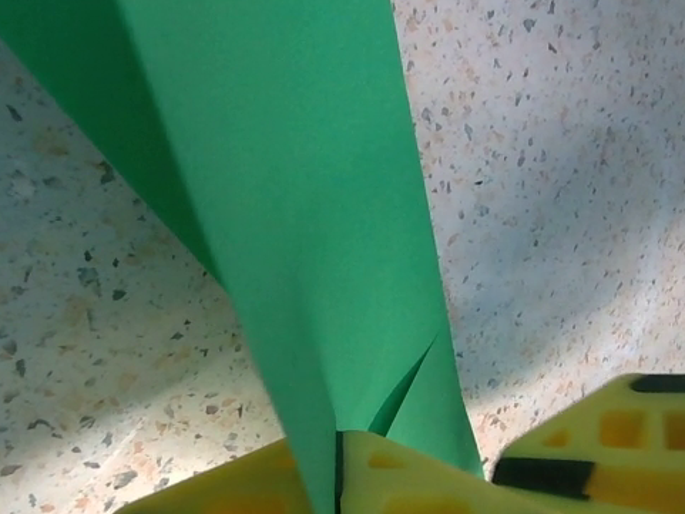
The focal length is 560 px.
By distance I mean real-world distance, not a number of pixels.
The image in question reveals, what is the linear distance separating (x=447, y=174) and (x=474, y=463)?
0.093m

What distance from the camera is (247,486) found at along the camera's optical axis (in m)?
0.070

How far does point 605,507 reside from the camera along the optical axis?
0.113 meters

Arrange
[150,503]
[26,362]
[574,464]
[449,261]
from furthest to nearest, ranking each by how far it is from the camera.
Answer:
[449,261]
[574,464]
[26,362]
[150,503]

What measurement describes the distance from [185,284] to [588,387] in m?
0.167

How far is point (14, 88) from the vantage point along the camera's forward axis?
8.0 cm

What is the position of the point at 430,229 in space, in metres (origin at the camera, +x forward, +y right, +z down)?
(0.137, 0.022, -0.007)

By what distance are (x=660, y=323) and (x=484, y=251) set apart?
4.96 inches

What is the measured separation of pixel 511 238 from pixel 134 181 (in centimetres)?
10.7

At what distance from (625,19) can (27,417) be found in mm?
184

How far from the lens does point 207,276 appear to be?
10.6 cm

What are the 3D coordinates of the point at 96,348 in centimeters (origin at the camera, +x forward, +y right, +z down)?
(9.6, -4.3, 1.6)

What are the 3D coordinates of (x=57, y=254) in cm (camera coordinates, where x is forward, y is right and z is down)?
(8.9, -4.6, 0.0)

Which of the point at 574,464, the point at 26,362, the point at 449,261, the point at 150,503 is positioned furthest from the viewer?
the point at 449,261

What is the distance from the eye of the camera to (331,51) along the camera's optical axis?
10.4 cm

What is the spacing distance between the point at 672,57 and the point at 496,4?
9.2 cm

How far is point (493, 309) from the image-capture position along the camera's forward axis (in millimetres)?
162

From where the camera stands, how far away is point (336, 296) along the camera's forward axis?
11.4 cm

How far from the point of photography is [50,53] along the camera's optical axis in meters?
0.079

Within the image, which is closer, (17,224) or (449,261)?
(17,224)

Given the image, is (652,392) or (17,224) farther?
(652,392)

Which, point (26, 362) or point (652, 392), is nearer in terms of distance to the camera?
point (26, 362)

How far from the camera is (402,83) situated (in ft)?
0.392
